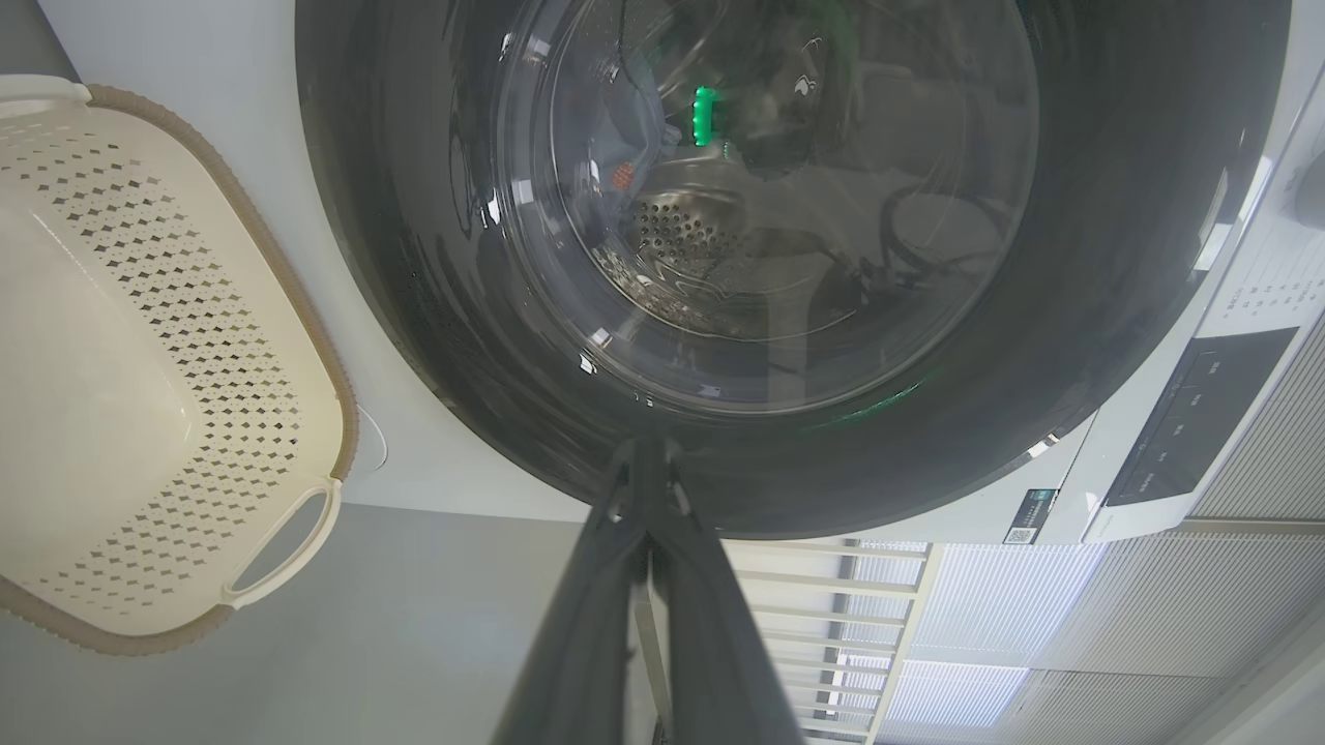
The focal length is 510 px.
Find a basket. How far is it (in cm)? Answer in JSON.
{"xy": [177, 401], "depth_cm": 40.1}
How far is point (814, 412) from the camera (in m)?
0.329
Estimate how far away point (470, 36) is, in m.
0.239
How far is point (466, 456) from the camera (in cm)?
44.4
